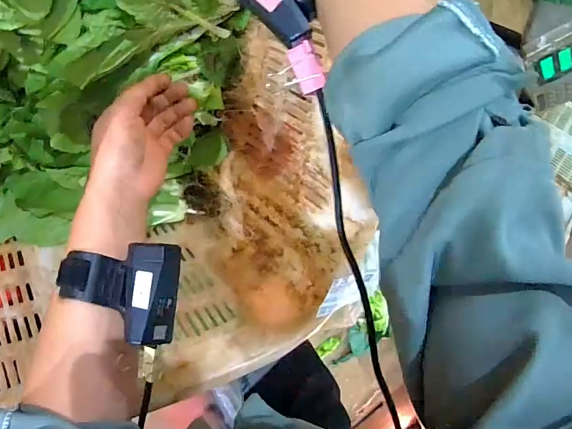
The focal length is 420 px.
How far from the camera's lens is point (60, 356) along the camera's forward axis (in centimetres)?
24.2

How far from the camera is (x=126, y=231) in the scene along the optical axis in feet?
0.96

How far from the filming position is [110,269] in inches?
10.69

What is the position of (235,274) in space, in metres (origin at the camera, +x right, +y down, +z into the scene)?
(-0.055, 0.067, 0.460)

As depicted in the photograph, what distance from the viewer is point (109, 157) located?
0.952 feet

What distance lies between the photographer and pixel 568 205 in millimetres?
1106

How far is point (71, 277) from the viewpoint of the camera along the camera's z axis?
26.6 centimetres

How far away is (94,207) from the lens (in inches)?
11.20

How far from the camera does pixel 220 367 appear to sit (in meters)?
0.37

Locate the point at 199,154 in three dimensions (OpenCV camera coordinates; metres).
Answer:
(-0.104, -0.073, 0.500)

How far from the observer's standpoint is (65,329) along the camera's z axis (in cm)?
25.1
